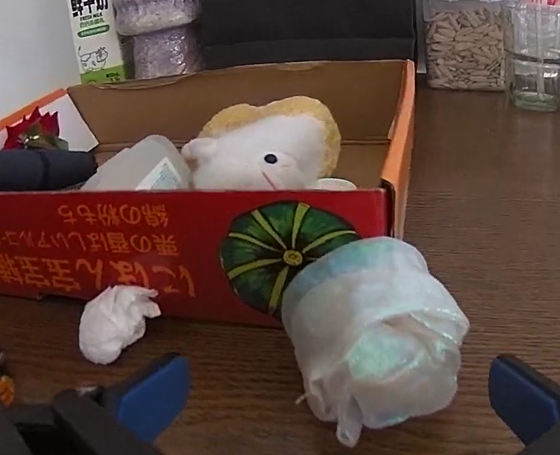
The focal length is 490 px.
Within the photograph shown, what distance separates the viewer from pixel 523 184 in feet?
1.044

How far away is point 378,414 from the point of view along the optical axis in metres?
0.140

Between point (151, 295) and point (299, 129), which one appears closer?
point (151, 295)

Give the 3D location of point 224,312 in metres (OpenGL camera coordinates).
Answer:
(-0.026, -0.038, -0.222)

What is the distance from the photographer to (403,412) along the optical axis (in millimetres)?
140

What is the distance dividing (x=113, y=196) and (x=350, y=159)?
0.221 m

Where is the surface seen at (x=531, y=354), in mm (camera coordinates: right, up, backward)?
(106, -54, -185)

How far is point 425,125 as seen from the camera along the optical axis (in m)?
0.439

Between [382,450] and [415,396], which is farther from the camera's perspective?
[382,450]

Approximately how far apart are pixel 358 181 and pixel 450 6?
28.8 cm

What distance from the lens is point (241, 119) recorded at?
1.066ft

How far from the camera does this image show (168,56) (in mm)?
625

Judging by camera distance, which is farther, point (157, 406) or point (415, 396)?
point (415, 396)

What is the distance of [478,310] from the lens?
21.5 centimetres

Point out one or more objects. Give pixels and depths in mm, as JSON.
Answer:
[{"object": "seed jar", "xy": [464, 34], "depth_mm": 498}, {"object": "crumpled tissue", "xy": [115, 324], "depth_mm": 207}, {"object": "plush toy", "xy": [268, 151], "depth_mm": 260}, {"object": "rolled white diaper", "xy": [379, 339], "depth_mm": 138}, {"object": "red cardboard box", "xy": [74, 241], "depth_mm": 221}]

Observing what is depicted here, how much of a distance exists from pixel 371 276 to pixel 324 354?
1.13 inches

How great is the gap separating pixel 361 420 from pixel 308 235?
72mm

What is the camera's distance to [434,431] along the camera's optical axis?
0.530 feet
